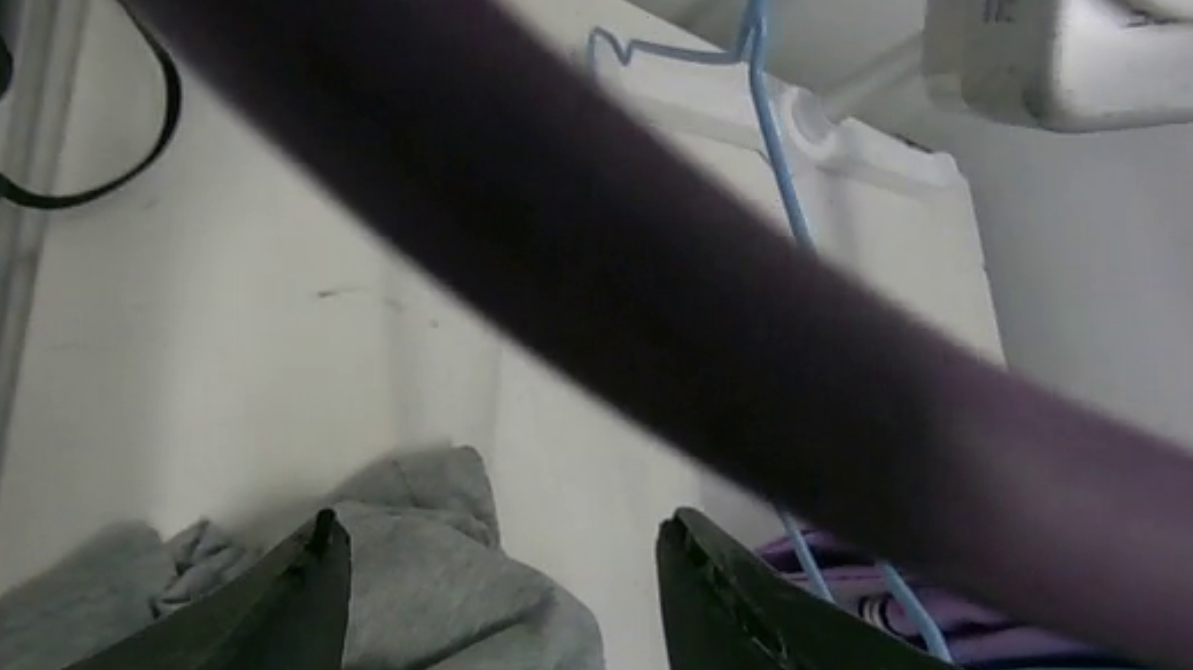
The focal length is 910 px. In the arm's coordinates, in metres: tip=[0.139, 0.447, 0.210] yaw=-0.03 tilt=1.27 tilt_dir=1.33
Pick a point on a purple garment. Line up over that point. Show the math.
Purple garment: at (989, 641)
Spot straight below the gripper: (167, 644)
Gap right in the picture ≈ 0.301 m
Gap up in the picture ≈ 0.002 m
Picture right, in the arm's axes = (cos(yaw), sin(yaw)) = (cos(-0.03), sin(-0.03)) = (1.000, -0.030)
Picture up, in the arm's axes = (-sin(yaw), cos(yaw)) = (0.030, 1.000)
Move = gap right × picture right + gap up × picture up = 0.301 × (1.000, -0.030) + 0.002 × (0.030, 1.000) = (0.301, -0.007) m
Target = tip + move = (0.139, 0.447) + (0.301, -0.007) = (0.440, 0.440) m
Distance to move = √(0.301² + (-0.007)²) = 0.301 m
Lined up already (within 0.02 m)? 0.301 ≥ 0.02, so no
